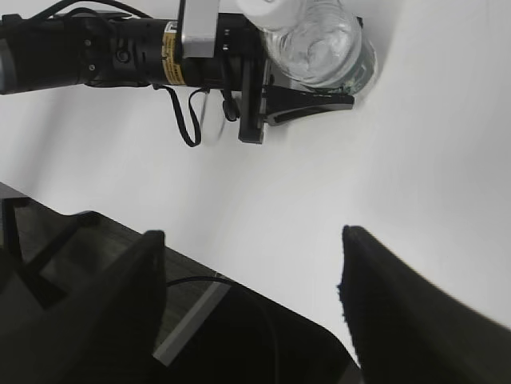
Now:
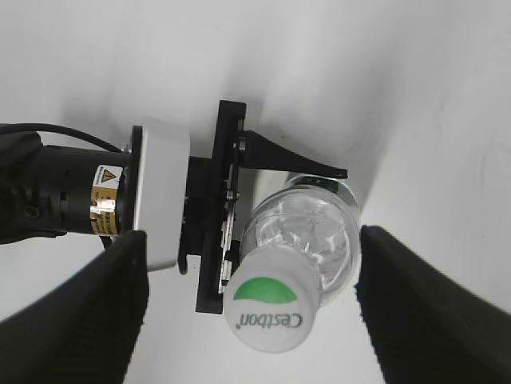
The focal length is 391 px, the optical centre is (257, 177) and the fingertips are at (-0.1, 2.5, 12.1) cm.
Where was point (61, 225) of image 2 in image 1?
[141, 68]
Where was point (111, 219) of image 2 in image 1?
[178, 69]
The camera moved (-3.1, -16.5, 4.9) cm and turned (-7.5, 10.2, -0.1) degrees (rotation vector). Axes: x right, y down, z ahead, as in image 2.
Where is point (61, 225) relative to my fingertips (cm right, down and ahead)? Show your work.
Same point in image 1: (141, 68)
Lens distortion: small
Without the rotation = (141, 68) rotated by (7.5, -10.2, 0.1) degrees = (52, -1)
Shift in y = -1 - 225 = -226 px
Pixels from centre = -1 - 177 = -178 px
Depth = (focal length · move down - pixels from centre · move ahead) / shift = (391 · (-16.5) - (-178) · 4.9) / (-226) = (-6451.5 - (-872.2)) / (-226) = -5579.3 / (-226) = 24.7 cm
Right of the camera = (x - centre x) · depth / focal length = (61 - 257) · 24.7 / 391 = -12.4 cm
Down from the camera = (y - centre y) · depth / focal length = (225 - 177) · 24.7 / 391 = 3.0 cm
Offset = (right, down, depth) - fingertips = (-12.4, 3.0, 24.7) - (-0.1, 2.5, 12.1) = (-12.3, 0.5, 12.6) cm
Is that point where the fingertips would close? no
